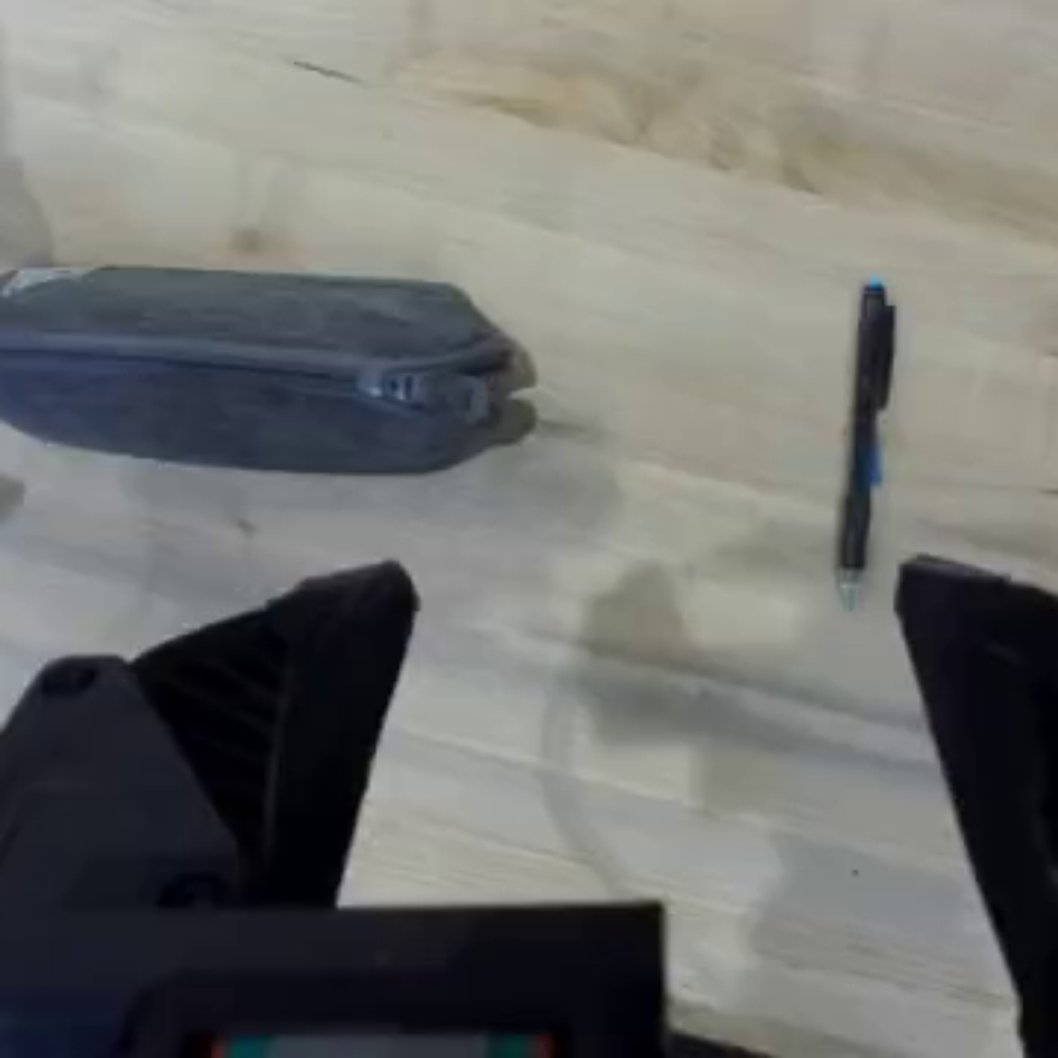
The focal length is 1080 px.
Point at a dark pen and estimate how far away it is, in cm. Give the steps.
Location: (880, 312)
Endpoints: (851, 607), (881, 285)
Span in the image = √((881 - 851)² + (607 - 285)²) = 323 px
Physical span ≈ 14.4 cm
Distance = focal length × physical span / span in the image = 1080 × 14.4 / 323 = 48.1 cm
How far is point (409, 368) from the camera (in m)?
0.395
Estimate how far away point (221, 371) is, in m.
0.393
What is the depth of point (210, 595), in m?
0.483
